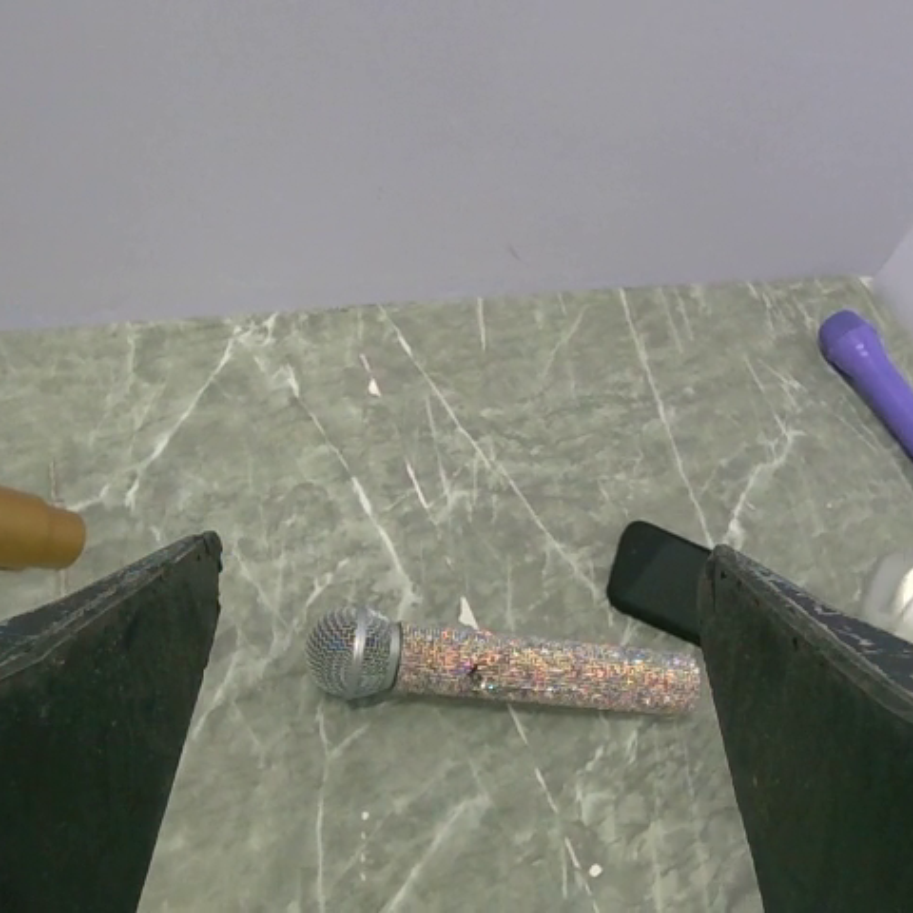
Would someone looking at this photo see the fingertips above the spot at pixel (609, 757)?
Yes.
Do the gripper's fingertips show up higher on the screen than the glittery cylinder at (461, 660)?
Yes.
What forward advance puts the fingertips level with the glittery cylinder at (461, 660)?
120 millimetres.
